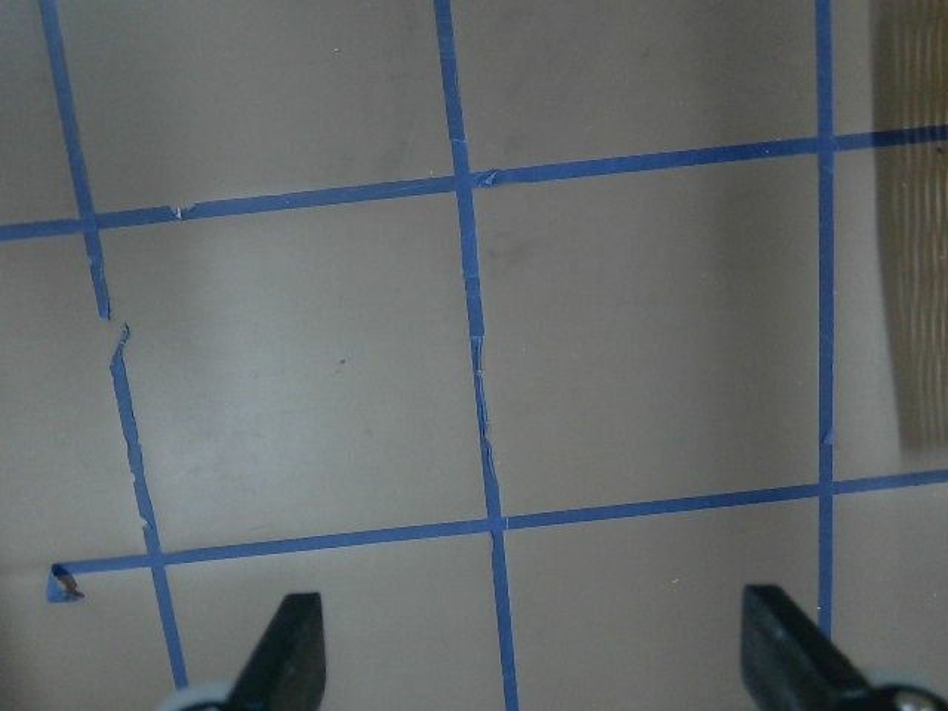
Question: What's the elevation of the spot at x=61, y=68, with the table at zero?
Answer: roughly 0.0in

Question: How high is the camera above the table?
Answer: roughly 18.1in

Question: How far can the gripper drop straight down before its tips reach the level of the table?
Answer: roughly 12.4in

